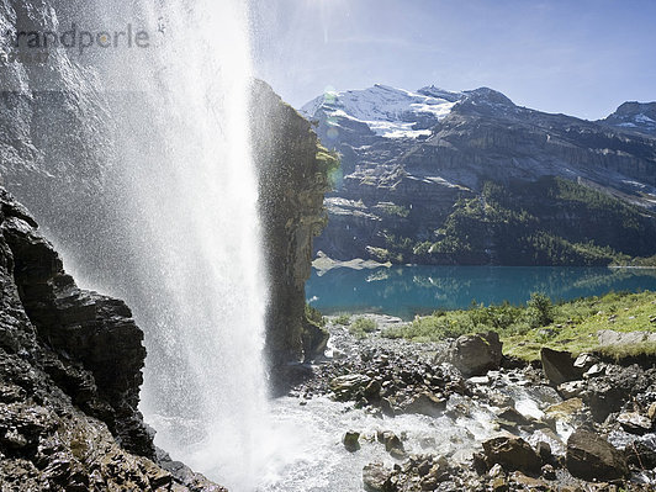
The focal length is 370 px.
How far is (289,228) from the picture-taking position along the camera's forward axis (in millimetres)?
27760

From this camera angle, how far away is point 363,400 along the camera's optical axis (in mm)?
18398

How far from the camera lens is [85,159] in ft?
51.5

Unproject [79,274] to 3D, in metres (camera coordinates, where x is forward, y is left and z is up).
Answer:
(14.71, 9.61, -1.10)

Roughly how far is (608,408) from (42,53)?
990 inches

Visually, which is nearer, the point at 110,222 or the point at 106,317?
the point at 106,317

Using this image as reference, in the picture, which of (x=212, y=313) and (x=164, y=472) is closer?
(x=164, y=472)

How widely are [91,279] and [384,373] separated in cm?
1525

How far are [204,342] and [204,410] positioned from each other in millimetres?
3607

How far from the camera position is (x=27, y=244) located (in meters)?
6.41

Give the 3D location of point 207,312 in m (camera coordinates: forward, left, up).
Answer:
(20.33, 6.47, -3.59)

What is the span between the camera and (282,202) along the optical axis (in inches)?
1069

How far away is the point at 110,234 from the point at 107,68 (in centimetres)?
805

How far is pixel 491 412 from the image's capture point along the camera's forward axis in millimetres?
16386

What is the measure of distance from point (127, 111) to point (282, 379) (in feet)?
54.5

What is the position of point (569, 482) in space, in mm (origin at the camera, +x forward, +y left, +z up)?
(9513, -6266, -6145)

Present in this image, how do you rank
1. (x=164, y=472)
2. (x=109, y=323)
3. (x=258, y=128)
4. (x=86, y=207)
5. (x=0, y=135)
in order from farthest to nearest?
(x=258, y=128)
(x=86, y=207)
(x=0, y=135)
(x=109, y=323)
(x=164, y=472)

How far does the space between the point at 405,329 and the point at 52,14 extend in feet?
126

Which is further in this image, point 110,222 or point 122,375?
point 110,222

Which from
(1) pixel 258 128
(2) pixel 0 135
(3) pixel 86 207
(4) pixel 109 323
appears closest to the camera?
(4) pixel 109 323

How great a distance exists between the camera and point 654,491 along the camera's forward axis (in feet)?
28.1

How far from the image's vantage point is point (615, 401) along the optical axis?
13.8 metres

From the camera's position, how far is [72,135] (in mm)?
15254
